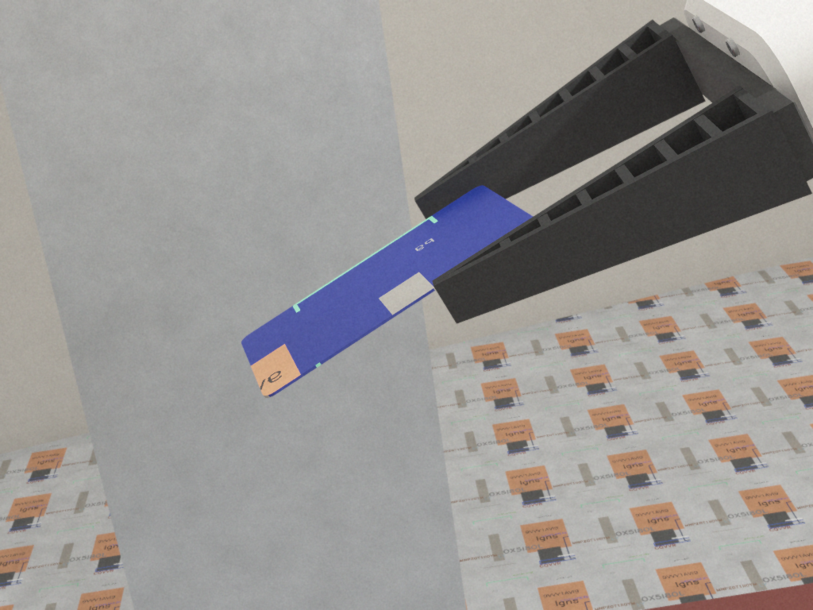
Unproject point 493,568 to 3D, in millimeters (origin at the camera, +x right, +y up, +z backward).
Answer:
(142, -430, -2250)

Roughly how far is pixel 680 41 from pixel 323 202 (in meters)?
1.292

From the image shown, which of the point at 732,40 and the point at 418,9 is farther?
the point at 418,9

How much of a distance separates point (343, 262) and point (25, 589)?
1.047 metres

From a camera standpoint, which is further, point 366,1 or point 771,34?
point 366,1

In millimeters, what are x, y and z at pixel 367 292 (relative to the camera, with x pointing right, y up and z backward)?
(-11, 3, -385)

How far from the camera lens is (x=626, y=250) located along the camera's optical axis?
1.095 feet

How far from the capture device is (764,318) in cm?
298.4

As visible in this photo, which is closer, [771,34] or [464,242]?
[771,34]

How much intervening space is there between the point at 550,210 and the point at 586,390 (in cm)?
247.6

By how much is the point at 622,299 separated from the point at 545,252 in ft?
9.394

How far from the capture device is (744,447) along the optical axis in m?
2.495

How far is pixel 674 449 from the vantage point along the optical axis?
252.4 centimetres

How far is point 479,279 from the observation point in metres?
0.344

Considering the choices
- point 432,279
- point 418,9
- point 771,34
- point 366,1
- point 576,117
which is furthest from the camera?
point 418,9

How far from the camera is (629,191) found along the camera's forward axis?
0.327m

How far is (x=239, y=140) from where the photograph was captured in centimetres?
164.0

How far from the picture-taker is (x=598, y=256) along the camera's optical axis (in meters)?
0.336

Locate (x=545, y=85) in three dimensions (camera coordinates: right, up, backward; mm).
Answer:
(295, 468, -2935)

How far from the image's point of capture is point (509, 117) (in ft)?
9.638

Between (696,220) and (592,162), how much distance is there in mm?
2736

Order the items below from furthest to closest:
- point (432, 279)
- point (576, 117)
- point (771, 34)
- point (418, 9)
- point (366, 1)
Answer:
1. point (418, 9)
2. point (366, 1)
3. point (576, 117)
4. point (432, 279)
5. point (771, 34)

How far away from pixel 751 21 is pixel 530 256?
0.266 feet
